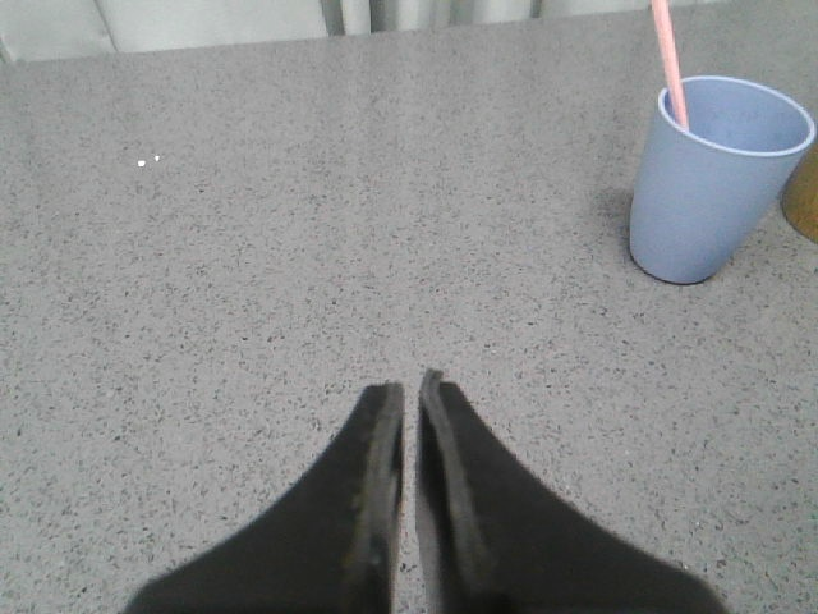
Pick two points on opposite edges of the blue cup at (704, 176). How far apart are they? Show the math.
Real size ≈ 7.3 cm
Edges: (647, 139), (763, 214)
Apparent size = √((763 − 647)² + (214 − 139)²) = 138 px
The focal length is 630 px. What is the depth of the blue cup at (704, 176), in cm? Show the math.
Depth = focal length × real size / apparent size = 630 × 7.3 / 138 = 33.3 cm
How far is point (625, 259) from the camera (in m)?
0.406
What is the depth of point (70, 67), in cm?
56.6
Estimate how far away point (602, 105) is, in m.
0.541
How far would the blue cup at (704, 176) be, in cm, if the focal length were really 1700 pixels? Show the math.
Depth = focal length × real size / apparent size = 1700 × 7.3 / 138 = 89.9 cm
